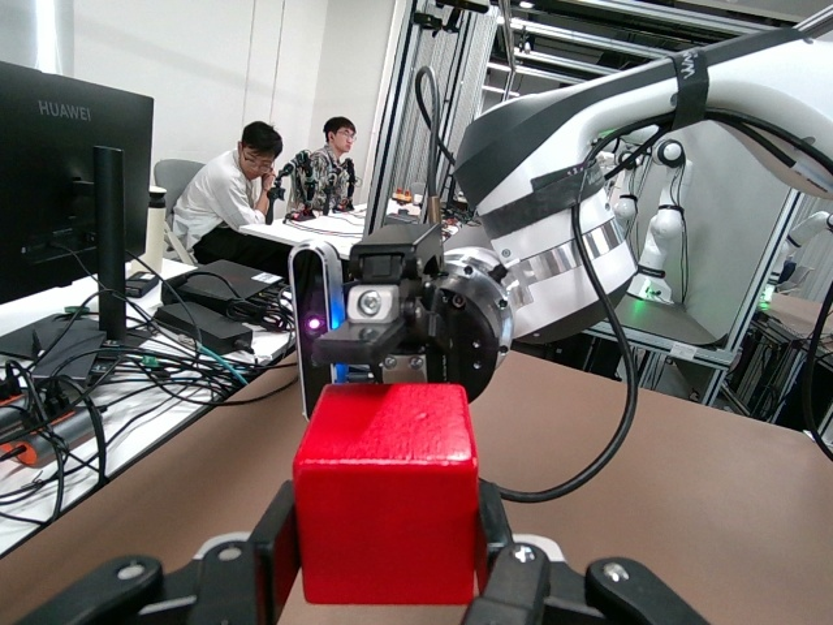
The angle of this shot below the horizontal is 17°.
